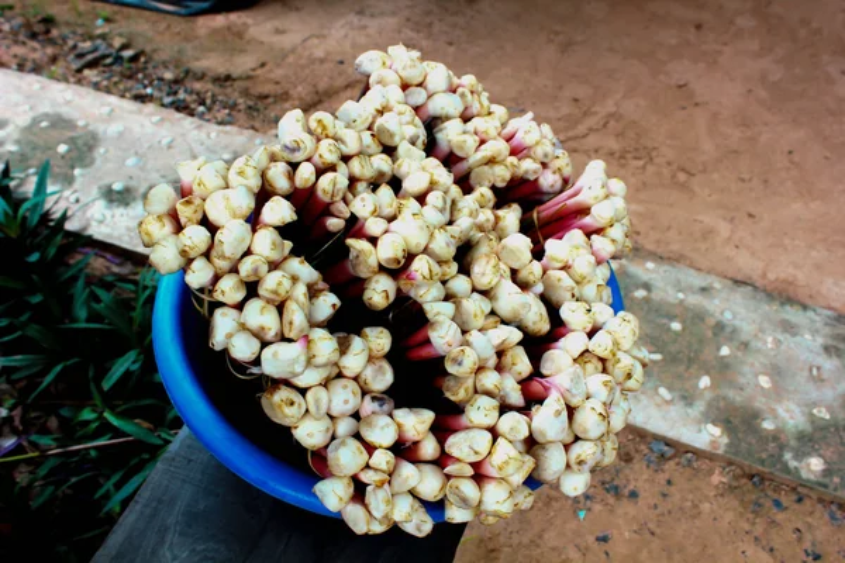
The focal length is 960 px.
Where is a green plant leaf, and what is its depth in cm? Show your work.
Location: (38, 196)
Opposite edges: (30, 230), (48, 159)
Apparent span = sqrt((48 - 30)^2 + (230 - 159)^2) = 73 px
Real span: about 9.4 cm
Depth = focal length * real span / apparent span = 960 * 9.4 / 73 = 123.6 cm
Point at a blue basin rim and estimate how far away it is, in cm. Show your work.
Location: (220, 427)
Opposite edges: (161, 372), (537, 486)
Apparent span = sqrt((537 - 161)^2 + (486 - 372)^2) = 393 px
Real span: about 28.0 cm
Depth = focal length * real span / apparent span = 960 * 28.0 / 393 = 68.4 cm
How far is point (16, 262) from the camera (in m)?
1.20
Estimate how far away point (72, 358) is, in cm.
114.2
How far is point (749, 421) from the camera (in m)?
1.27
